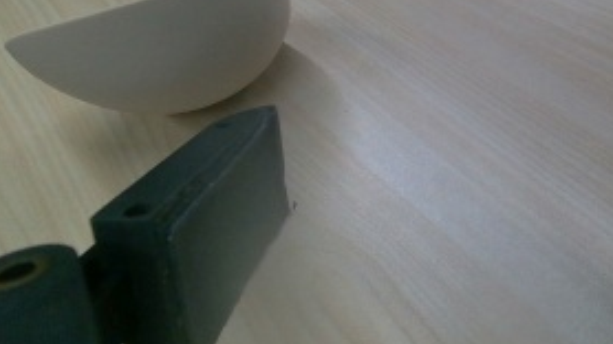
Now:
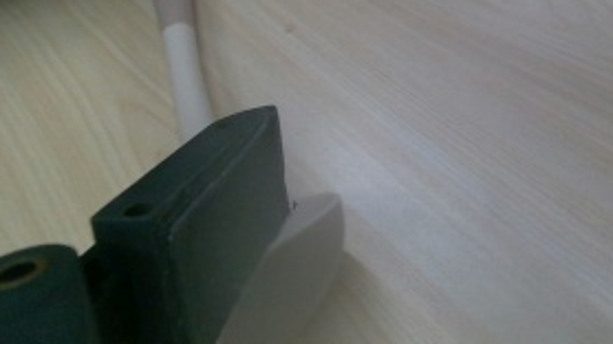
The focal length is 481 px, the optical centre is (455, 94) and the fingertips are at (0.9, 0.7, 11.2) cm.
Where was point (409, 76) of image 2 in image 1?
[435, 34]
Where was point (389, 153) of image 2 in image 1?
[415, 114]
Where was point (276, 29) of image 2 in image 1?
out of view
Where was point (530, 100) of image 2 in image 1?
[570, 59]
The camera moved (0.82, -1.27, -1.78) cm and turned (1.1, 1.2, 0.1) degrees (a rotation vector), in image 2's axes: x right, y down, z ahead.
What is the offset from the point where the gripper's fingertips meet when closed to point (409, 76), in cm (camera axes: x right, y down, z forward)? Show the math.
Same point in image 1: (435, 34)
Lens distortion: small
With the camera's turn undone = (435, 34) rotated by (-1.1, -1.2, -0.1) degrees = (425, 43)
Parallax in y = 43 - 76 = -33 px
Pixels from centre = 43 - 94 = -51 px
Depth = (focal length * move down - pixels from centre * move ahead) / parallax = (481 * (-1.27) - (-51) * (-1.78)) / (-33) = (-610.87 - 90.78) / (-33) = -701.65 / (-33) = 21.3 cm
Right of the camera = (x - centre x) * depth / focal length = (409 - 455) * 21.3 / 481 = -2.0 cm
Down from the camera = (y - centre y) * depth / focal length = (76 - 94) * 21.3 / 481 = -0.8 cm
Offset = (right, down, depth) - fingertips = (-2.0, -0.8, 21.3) - (0.9, 0.7, 11.2) = (-2.9, -1.5, 10.1) cm
Would the fingertips close on that exact spot? no
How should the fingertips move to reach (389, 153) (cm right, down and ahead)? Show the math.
Same point in image 1: (415, 114)
Lens distortion: small
With the camera's turn undone = (415, 114) rotated by (-1.1, -1.2, -0.1) degrees = (405, 123)
Parallax in y = 123 - 153 = -30 px
Pixels from centre = 123 - 94 = 29 px
Depth = (focal length * move down - pixels from centre * move ahead) / parallax = (481 * (-1.27) - 29 * (-1.78)) / (-30) = (-610.87 - (-51.62)) / (-30) = -559.25 / (-30) = 18.6 cm
Right of the camera = (x - centre x) * depth / focal length = (389 - 455) * 18.6 / 481 = -2.6 cm
Down from the camera = (y - centre y) * depth / focal length = (153 - 94) * 18.6 / 481 = 2.3 cm
Offset = (right, down, depth) - fingertips = (-2.6, 2.3, 18.6) - (0.9, 0.7, 11.2) = (-3.5, 1.6, 7.4) cm
Would the fingertips close on that exact spot? no
